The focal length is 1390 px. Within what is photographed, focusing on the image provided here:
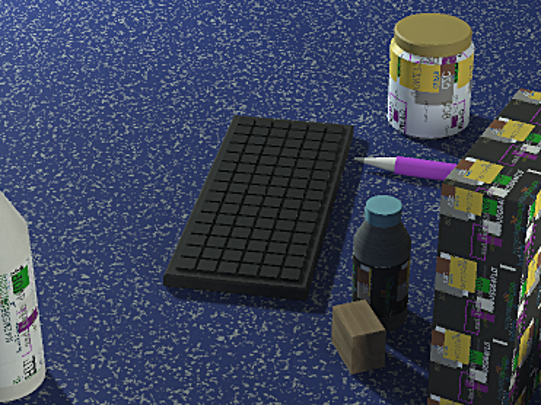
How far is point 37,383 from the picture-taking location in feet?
3.726

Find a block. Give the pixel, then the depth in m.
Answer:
(359, 337), 1.127 m

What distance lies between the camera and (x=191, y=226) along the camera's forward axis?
1.311m

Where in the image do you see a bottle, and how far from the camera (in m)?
[382,261], 1.155 m

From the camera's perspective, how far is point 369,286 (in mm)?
1172

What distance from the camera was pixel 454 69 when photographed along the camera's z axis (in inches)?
56.08

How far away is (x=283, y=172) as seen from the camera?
138.6 centimetres

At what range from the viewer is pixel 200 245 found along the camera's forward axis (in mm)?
1279
